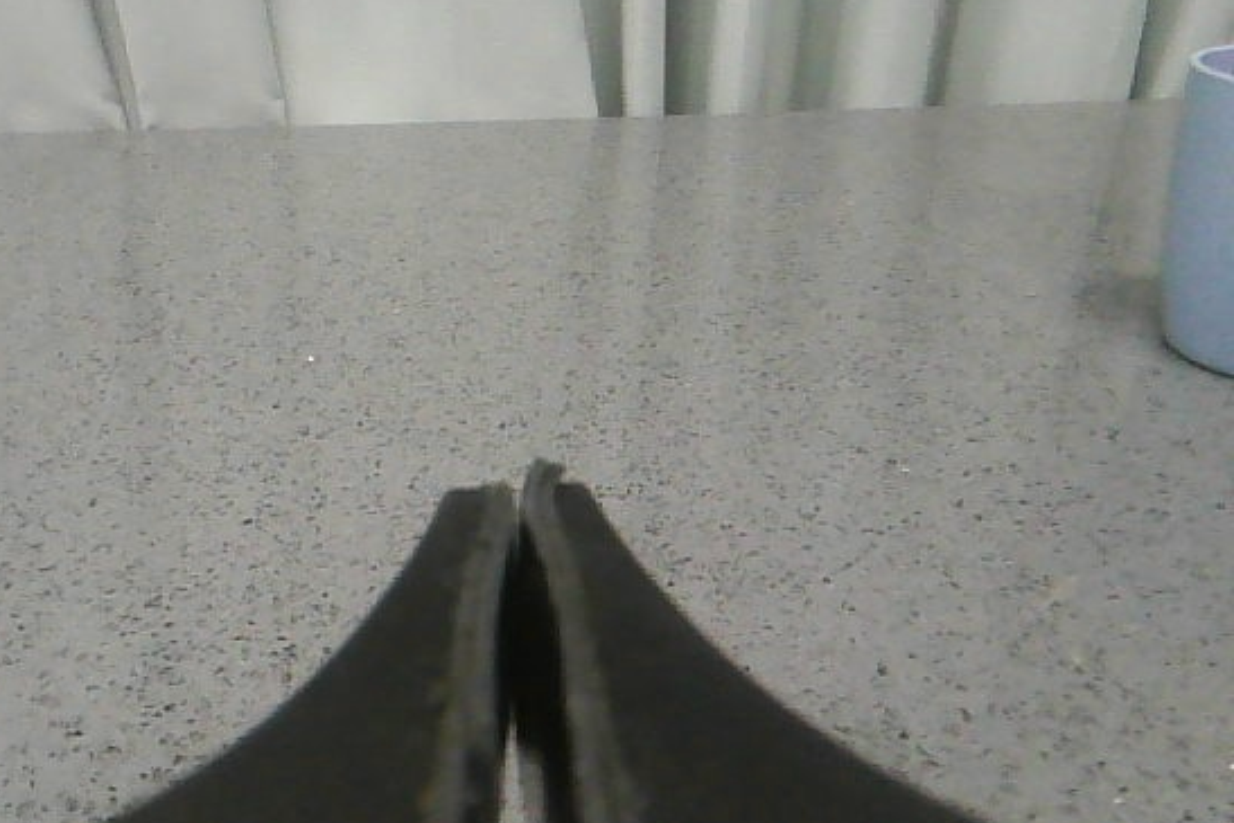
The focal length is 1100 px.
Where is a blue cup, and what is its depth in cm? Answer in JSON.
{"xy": [1201, 181], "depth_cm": 37.4}
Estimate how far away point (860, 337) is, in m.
0.422
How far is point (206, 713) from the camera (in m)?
0.253
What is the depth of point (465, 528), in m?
0.108
